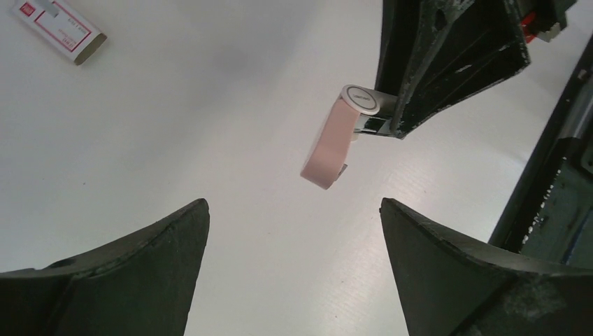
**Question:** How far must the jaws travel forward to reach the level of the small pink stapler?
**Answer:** 4.9 cm

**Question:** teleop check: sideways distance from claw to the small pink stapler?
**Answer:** Right 3.4 cm

